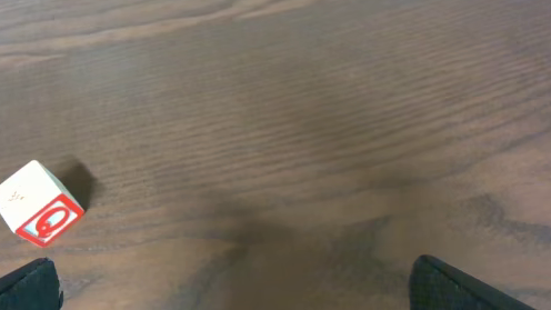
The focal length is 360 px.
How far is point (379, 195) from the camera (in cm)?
20.1
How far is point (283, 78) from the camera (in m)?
0.250
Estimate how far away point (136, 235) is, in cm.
20.2
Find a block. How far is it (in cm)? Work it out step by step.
Location: (38, 208)
Endpoints: (11, 176), (59, 234)
Span in pixels = sqrt((59 - 11)**2 + (234 - 176)**2) = 75 px
Real span ~ 4.1 cm
Depth = focal length * real span / span in pixels = 360 * 4.1 / 75 = 19.7 cm
